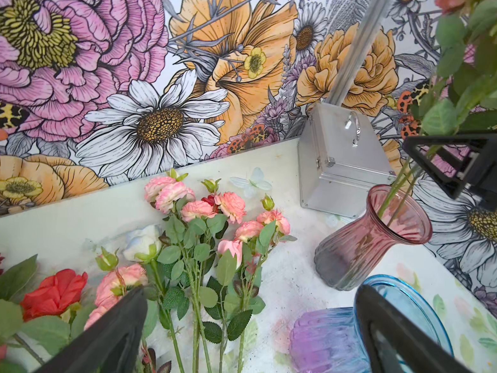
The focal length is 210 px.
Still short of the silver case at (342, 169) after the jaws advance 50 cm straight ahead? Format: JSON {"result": false}
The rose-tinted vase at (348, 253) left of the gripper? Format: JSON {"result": false}
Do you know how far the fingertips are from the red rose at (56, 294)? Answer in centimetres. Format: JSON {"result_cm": 38.2}
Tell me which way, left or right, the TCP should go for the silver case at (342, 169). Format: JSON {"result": "right"}
